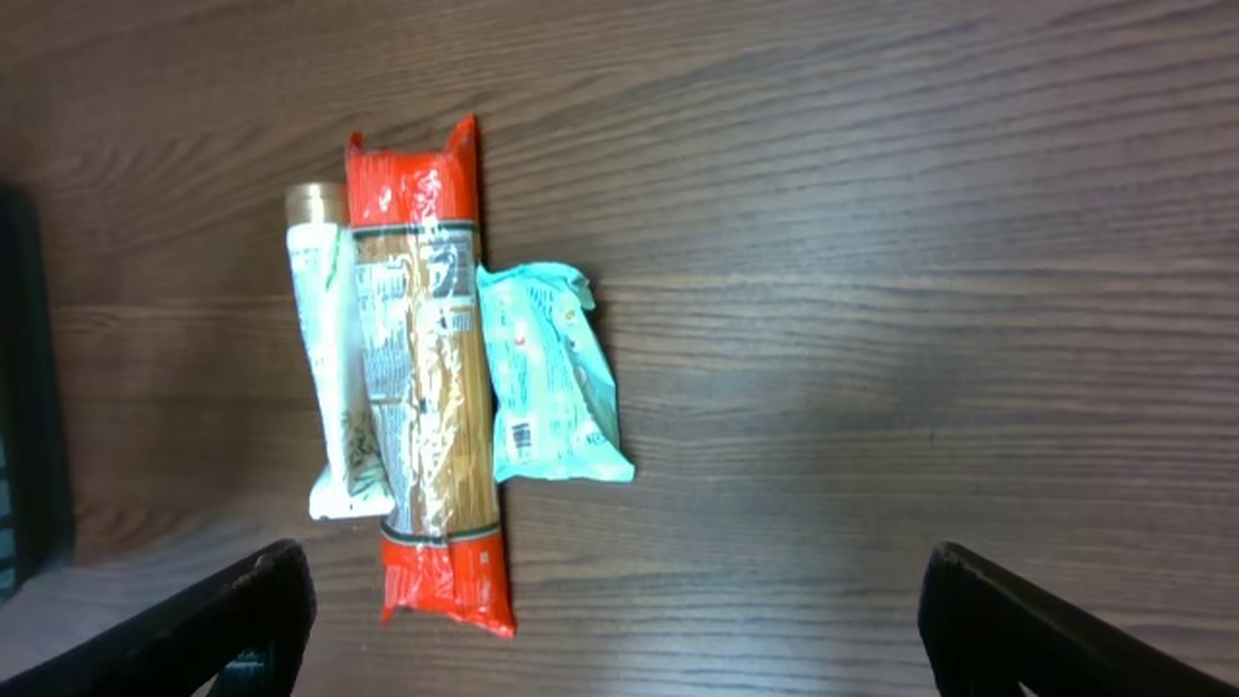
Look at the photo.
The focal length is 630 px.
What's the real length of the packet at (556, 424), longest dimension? 4.9 in
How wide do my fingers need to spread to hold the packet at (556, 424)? 2.6 in
